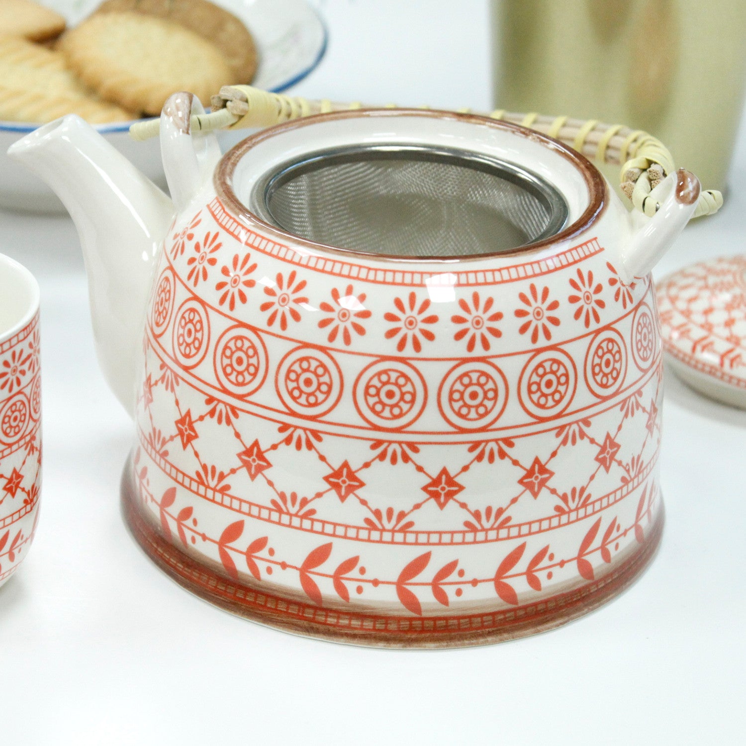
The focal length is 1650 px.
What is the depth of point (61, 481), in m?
0.431
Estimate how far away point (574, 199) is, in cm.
39.4
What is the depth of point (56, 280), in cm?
53.7
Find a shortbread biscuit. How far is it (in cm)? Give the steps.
Location: (143, 60)
Edges: (58, 46), (231, 75)
Apparent span = √((231 − 58)² + (75 − 46)²) = 175 px
Physical span ≈ 6.1 cm
Depth = focal length × physical span ÷ apparent span = 1650 × 6.1 ÷ 175 = 57.5 cm
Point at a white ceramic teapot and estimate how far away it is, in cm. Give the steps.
Location: (376, 365)
Edges: (10, 151), (658, 512)
Apparent span = √((658 − 10)² + (512 − 151)²) = 742 px
Physical span ≈ 16.6 cm
Depth = focal length × physical span ÷ apparent span = 1650 × 16.6 ÷ 742 = 36.9 cm
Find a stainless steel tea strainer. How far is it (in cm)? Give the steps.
Location: (410, 202)
Edges: (251, 193), (567, 209)
Apparent span = √((567 − 251)² + (209 − 193)²) = 316 px
Physical span ≈ 8.1 cm
Depth = focal length × physical span ÷ apparent span = 1650 × 8.1 ÷ 316 = 42.3 cm
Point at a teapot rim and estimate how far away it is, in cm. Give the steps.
Location: (383, 257)
Edges: (213, 180), (606, 195)
Apparent span = √((606 − 213)² + (195 − 180)²) = 393 px
Physical span ≈ 9.2 cm
Depth = focal length × physical span ÷ apparent span = 1650 × 9.2 ÷ 393 = 38.6 cm
